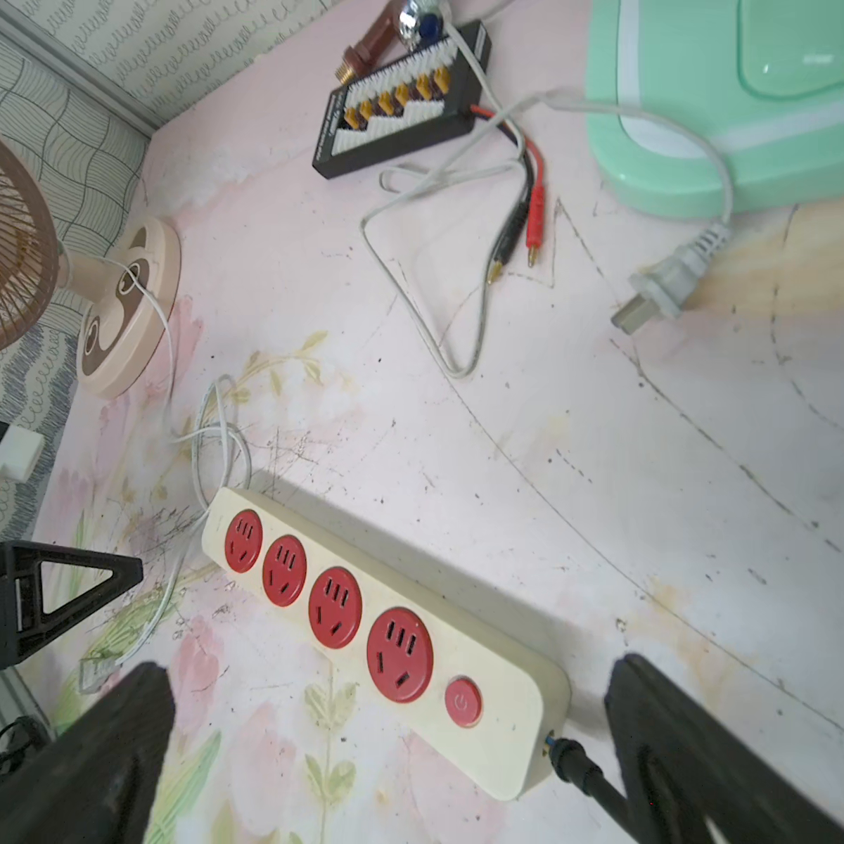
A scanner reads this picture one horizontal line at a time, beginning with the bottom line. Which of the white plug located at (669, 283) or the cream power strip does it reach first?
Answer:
The cream power strip
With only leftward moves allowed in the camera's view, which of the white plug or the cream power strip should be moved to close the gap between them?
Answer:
The white plug
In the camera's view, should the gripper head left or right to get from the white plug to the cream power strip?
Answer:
Left
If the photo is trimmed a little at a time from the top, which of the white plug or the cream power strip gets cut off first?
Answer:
The white plug
